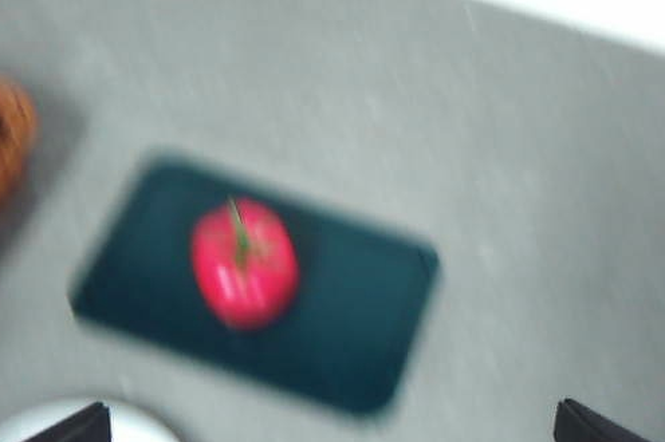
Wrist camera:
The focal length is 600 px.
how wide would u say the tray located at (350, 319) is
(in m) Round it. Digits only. 0.15
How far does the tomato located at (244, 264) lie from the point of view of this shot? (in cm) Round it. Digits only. 42
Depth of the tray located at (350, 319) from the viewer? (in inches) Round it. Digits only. 19
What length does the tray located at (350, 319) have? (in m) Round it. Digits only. 0.26
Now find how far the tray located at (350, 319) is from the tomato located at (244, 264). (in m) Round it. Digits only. 0.11
